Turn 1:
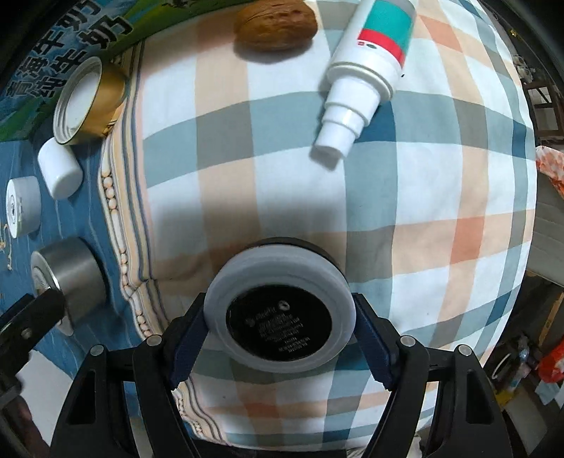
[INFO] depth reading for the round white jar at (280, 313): 8.8 cm.
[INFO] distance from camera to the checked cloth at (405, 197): 9.7 cm.
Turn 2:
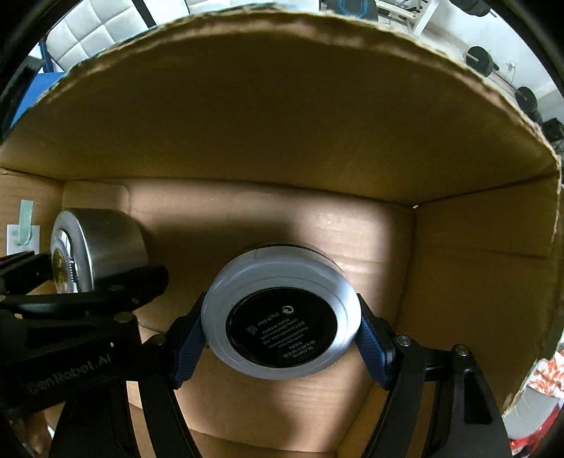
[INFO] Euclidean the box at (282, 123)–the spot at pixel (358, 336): 9.7 cm.
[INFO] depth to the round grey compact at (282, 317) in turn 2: 8.6 cm.
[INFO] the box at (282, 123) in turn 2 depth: 6.8 cm.
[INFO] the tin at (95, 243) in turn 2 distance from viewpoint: 8.5 cm.
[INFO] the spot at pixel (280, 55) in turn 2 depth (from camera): 3.7 cm.
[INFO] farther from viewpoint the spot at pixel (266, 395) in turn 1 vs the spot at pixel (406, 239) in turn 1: The spot at pixel (266, 395) in turn 1.
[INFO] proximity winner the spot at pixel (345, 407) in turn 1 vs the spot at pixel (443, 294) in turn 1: The spot at pixel (443, 294) in turn 1.
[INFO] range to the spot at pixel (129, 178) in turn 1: 10.4 cm.
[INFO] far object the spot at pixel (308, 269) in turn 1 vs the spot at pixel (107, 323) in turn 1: The spot at pixel (107, 323) in turn 1.
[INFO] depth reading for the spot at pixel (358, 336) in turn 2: 9.2 cm.
